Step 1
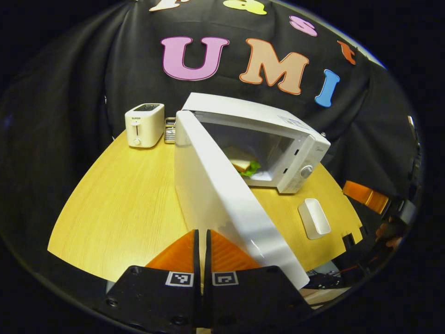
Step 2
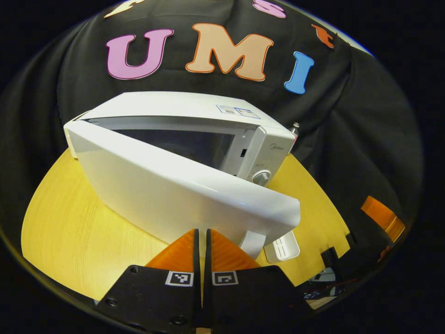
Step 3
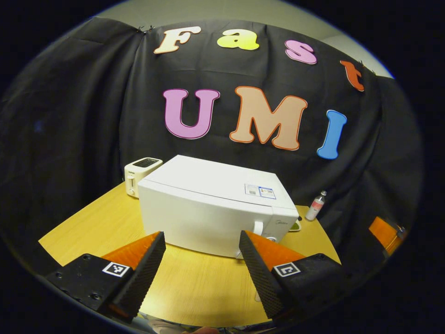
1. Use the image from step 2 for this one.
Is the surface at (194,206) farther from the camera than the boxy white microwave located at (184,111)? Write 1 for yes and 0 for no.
0
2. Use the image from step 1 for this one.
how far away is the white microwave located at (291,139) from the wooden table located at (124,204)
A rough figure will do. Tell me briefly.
I get 0.49 m.
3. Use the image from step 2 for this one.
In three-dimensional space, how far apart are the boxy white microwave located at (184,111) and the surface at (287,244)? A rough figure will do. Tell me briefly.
I'd say 0.40 m.
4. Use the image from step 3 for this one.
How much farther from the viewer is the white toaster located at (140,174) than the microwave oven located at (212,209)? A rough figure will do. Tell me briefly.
by 0.25 m
